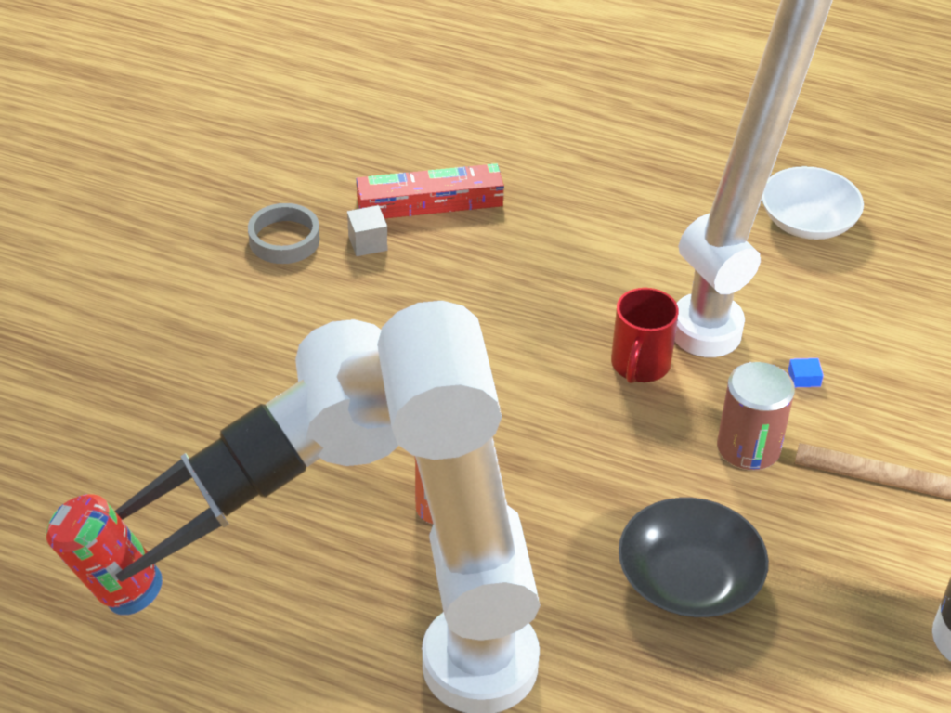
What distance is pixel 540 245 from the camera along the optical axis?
85.49 inches

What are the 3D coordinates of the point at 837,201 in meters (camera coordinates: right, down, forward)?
(0.484, -0.207, 2.225)

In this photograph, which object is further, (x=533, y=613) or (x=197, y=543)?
(x=197, y=543)

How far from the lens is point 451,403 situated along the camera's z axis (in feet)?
4.422

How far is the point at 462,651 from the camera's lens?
5.396ft

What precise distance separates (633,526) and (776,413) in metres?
0.204

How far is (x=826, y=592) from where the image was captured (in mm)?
1789

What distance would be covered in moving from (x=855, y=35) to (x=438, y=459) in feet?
4.587

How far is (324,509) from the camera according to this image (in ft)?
6.092

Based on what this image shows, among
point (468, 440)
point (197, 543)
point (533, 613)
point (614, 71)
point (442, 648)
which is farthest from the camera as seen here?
point (614, 71)

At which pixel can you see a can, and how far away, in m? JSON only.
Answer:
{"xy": [755, 415], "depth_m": 1.838}

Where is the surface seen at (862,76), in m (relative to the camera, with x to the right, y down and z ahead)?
(0.568, -0.412, 2.445)

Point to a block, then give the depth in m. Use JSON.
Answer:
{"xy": [805, 372], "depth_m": 1.993}

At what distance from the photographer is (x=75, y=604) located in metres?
1.760

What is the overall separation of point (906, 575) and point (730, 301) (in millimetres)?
395

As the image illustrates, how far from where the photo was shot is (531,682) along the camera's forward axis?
1685mm

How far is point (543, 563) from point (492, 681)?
187 millimetres

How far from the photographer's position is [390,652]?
1726mm

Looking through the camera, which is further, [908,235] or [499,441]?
[908,235]
